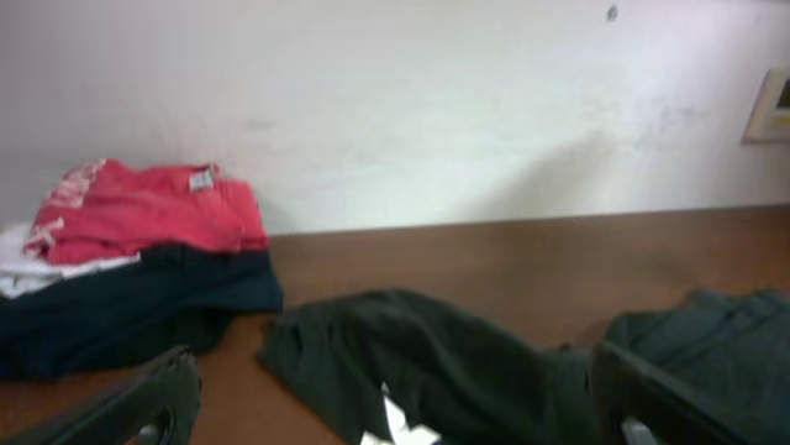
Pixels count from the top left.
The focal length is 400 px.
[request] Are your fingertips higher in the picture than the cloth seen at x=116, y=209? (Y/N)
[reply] N
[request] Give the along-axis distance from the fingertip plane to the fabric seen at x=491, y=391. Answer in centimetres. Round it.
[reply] 17
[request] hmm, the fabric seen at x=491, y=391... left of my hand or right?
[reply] right
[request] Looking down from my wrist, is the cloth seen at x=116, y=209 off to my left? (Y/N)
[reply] Y
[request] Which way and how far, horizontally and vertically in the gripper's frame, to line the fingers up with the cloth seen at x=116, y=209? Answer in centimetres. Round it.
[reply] left 28 and down 9
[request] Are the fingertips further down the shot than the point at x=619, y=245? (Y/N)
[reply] Y
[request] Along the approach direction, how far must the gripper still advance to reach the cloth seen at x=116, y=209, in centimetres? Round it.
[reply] 29
